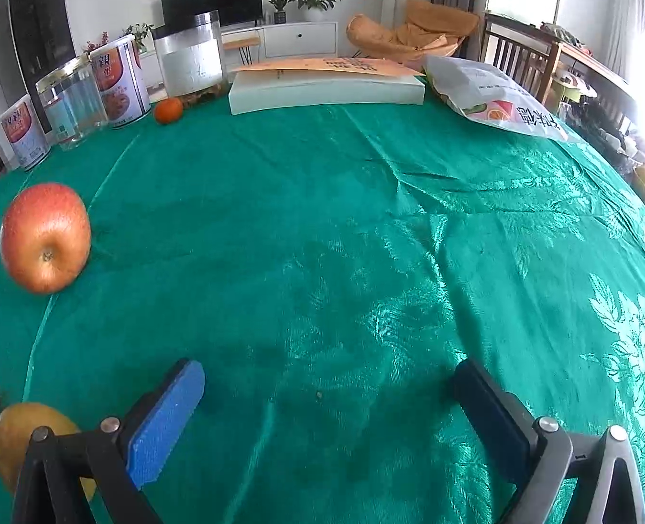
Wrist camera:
What's the depth of the point at <458, 40> in this frame? Use millimeters. Digits only.
1336
So how far away from us is the point at <519, 436> in this picture? Use millimeters. Digits only.
56
Which one's nearer, the point at <299, 178> or the snack bag seen at <495, 95>?
point at <299, 178>
dist the flat white box seen at <323, 86> to the snack bag seen at <495, 95>? Use millimeters. Digits only.
175
Of the point at <220, 176> and the flat white box seen at <323, 86>, which is a longer way from the camera?
flat white box seen at <323, 86>
Which of these is closer to the viewer: the point at <469, 463> or the point at <219, 177>?
point at <469, 463>
What's the depth of the point at <215, 495> in this frame? Use millimeters. Digits only.
76
